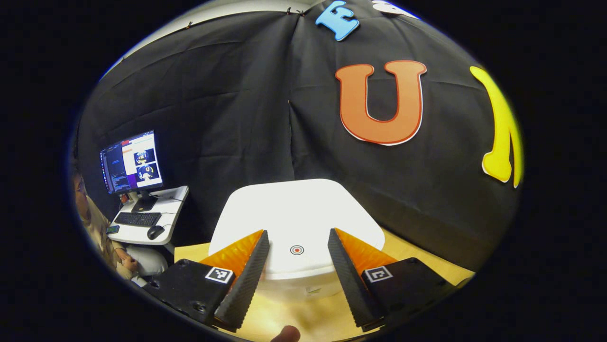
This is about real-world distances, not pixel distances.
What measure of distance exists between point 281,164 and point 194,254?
0.606m

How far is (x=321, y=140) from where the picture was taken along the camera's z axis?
0.573 m

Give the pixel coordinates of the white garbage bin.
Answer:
(296,285)

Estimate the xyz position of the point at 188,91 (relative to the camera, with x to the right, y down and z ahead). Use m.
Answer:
(-0.563, -0.469, 0.472)

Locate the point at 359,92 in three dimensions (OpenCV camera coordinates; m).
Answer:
(0.177, -0.294, 0.388)

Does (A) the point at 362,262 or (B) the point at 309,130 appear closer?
(A) the point at 362,262

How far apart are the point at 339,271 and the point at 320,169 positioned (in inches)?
22.01

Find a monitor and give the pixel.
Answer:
(131, 161)

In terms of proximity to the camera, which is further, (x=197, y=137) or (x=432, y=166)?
(x=197, y=137)

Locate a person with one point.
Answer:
(97, 228)

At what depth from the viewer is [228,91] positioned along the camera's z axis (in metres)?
0.550

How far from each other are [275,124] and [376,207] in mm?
586

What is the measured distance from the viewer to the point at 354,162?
480 mm

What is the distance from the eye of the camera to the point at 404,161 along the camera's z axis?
0.333 m

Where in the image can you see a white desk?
(136, 233)

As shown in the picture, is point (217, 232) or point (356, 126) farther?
point (356, 126)

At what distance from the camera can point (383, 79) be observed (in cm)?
30.6

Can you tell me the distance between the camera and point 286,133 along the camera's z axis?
704 millimetres

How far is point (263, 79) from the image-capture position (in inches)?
22.13

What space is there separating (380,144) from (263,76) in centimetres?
61.4

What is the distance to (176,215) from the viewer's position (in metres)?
0.523
